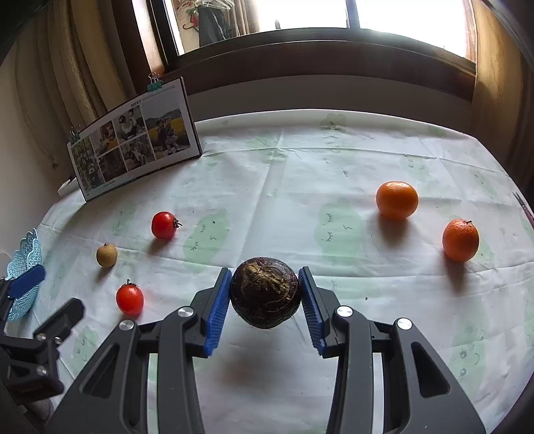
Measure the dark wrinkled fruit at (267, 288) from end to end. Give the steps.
Actual size ~ 3.9 cm
Endpoints: (234, 309), (295, 272)
Size in the image = sqrt((295 - 234)**2 + (309 - 272)**2) = 71 px
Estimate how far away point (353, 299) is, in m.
0.126
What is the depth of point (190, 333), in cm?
6.5
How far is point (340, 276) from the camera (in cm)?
14.0
